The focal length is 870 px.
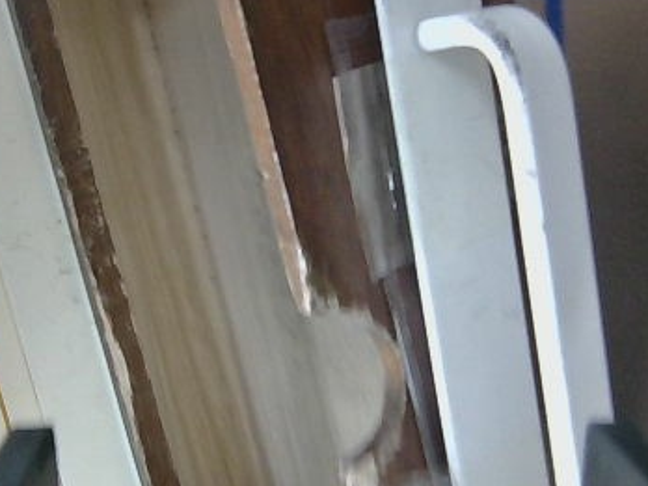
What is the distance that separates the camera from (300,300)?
19.9cm

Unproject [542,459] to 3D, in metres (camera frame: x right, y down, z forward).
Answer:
(0.051, 0.050, 0.209)

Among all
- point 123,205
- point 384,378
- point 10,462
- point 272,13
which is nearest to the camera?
point 10,462

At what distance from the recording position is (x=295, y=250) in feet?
0.64

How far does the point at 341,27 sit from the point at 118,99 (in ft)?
0.50

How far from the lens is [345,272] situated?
201 millimetres

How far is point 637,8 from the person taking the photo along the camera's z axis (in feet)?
1.07

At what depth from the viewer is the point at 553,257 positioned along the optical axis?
6.93 inches

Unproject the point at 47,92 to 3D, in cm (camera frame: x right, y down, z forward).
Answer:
(-9.6, -5.3, 29.7)

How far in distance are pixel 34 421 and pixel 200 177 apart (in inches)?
4.22

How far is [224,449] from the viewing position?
34.9 cm

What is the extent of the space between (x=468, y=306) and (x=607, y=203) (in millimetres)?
191

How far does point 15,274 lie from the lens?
0.980 feet

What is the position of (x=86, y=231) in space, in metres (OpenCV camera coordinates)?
(-0.084, -0.004, 0.303)

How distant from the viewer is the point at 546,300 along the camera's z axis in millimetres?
179

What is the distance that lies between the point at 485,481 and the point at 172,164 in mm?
182

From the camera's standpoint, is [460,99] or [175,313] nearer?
[460,99]

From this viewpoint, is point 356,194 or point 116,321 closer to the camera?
point 356,194

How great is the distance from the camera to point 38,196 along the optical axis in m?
0.30

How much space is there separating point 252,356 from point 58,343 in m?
0.07

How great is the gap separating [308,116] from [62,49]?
0.496 feet

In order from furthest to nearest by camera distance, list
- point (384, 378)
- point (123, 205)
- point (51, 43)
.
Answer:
point (123, 205)
point (51, 43)
point (384, 378)

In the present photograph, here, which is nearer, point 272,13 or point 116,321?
point 272,13
